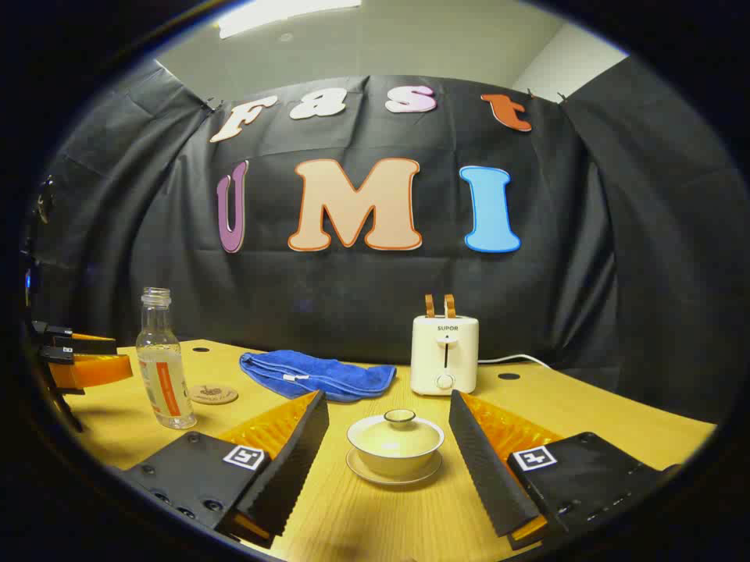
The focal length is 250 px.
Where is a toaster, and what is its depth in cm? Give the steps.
Pixel: (444, 355)
Opposite edges: (411, 344), (478, 346)
Size in pixels = sqrt((478 - 411)**2 + (346 - 344)**2) = 67 px
Real size ~ 13.2 cm
Distance = focal length * real size / size in pixels = 250 * 13.2 / 67 = 49.3 cm
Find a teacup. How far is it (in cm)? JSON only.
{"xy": [395, 446], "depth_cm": 17.7}
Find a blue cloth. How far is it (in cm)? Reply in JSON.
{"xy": [316, 375], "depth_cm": 47.0}
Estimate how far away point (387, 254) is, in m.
0.687
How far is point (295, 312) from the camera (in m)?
0.691
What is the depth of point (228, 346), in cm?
66.8
